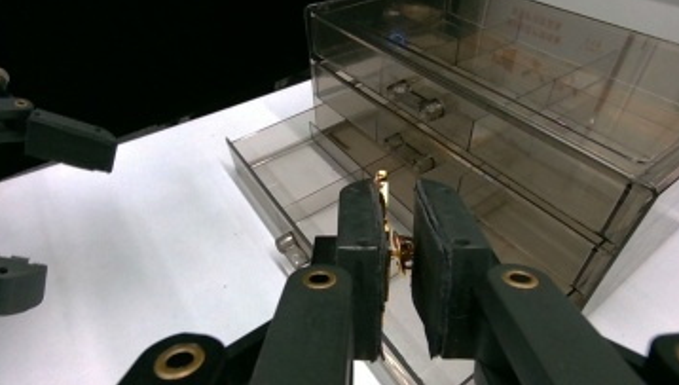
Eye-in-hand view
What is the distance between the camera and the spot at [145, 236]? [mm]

274

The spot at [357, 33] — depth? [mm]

245

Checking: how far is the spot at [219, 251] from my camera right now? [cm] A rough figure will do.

26

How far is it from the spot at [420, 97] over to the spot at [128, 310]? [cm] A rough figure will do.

20

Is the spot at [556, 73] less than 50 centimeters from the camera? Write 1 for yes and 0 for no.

1

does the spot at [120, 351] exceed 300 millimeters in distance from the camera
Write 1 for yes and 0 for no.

0

